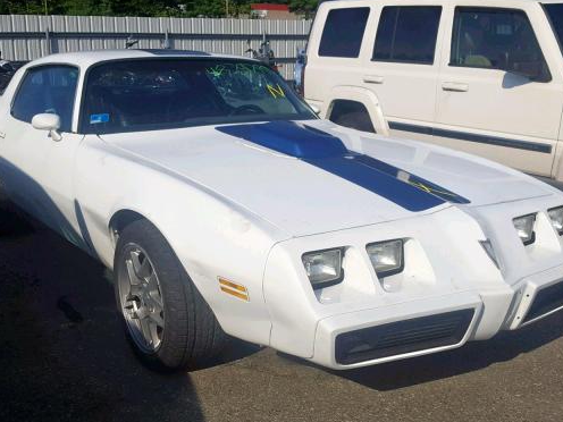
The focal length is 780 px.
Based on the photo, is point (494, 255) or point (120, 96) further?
point (120, 96)

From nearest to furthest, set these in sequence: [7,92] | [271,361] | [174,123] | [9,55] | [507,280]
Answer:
[507,280]
[271,361]
[174,123]
[7,92]
[9,55]

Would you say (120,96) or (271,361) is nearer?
(271,361)

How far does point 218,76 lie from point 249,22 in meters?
14.6

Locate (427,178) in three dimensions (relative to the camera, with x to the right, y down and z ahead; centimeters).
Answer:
(69, -15, 367)

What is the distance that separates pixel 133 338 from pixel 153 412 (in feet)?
1.76

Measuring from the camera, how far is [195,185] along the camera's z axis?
132 inches

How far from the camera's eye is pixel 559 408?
3.25 meters

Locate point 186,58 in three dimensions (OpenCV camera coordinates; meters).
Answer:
(-0.57, -0.92, 4.69)

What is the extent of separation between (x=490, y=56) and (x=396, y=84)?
894mm

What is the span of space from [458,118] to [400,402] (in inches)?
141

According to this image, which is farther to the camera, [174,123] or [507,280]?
[174,123]

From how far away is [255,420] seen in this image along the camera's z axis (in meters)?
3.14

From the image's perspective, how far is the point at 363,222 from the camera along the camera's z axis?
3.06 m

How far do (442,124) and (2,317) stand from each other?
3.89 meters

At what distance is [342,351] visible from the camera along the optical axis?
280cm

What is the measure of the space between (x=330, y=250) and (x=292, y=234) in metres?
0.16

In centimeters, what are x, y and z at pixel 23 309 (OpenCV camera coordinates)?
(-147, 56, 437)

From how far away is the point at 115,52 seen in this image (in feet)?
15.5

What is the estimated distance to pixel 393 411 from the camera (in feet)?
10.5

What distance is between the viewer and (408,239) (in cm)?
308

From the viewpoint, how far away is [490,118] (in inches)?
243

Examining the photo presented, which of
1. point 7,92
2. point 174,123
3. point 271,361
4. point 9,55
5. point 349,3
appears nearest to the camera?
point 271,361
